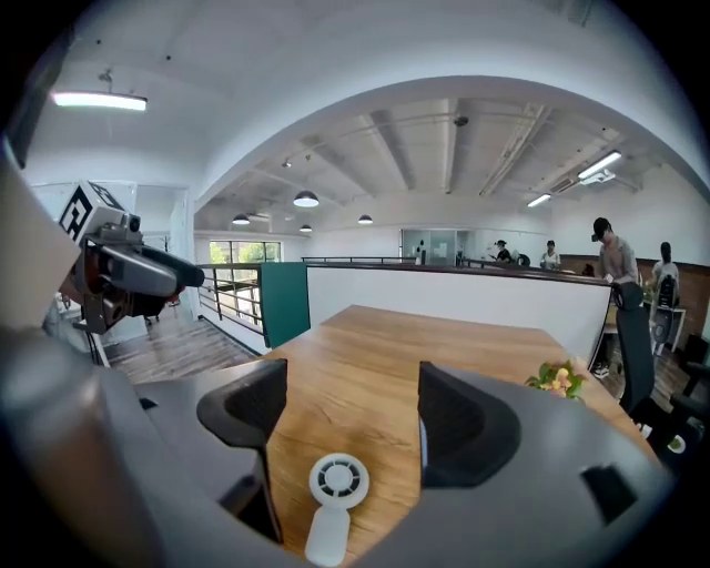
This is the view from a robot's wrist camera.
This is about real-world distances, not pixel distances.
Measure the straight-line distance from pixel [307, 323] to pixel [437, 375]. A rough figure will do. ~1.3 m
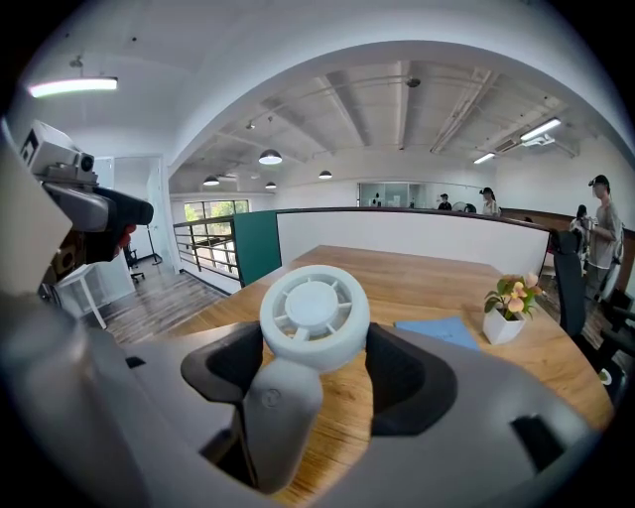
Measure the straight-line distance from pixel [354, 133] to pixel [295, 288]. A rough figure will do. ~5.9 m
